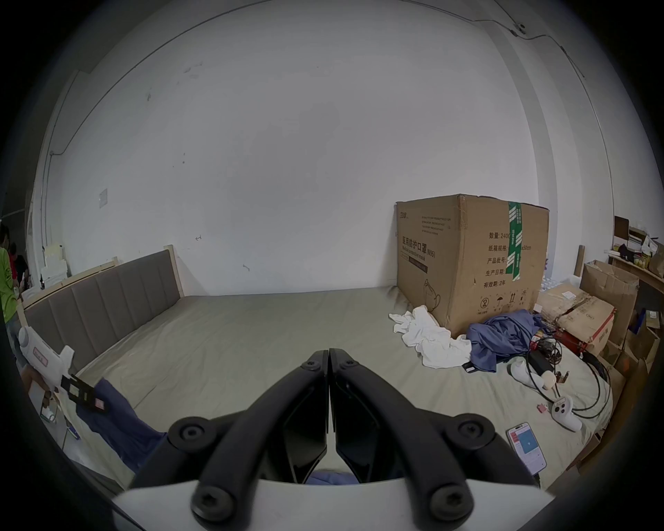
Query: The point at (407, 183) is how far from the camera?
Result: 1.017 meters.
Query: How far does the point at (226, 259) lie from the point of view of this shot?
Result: 1.130 meters.
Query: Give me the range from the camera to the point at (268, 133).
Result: 0.938 meters.
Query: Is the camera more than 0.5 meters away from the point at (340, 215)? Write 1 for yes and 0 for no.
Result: 1
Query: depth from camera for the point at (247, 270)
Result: 1.150 meters.
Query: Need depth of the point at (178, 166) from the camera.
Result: 0.960 meters.
